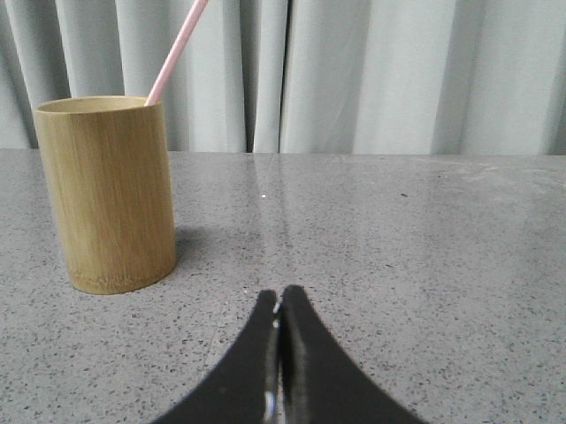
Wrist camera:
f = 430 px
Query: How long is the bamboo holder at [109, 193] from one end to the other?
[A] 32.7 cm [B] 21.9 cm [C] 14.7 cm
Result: [C] 14.7 cm
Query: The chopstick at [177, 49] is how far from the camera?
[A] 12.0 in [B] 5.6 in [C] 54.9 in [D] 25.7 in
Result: [A] 12.0 in
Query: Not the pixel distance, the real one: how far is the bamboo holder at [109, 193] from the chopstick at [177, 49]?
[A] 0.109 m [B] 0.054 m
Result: [A] 0.109 m
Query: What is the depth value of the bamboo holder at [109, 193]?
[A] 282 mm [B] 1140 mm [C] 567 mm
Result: [A] 282 mm
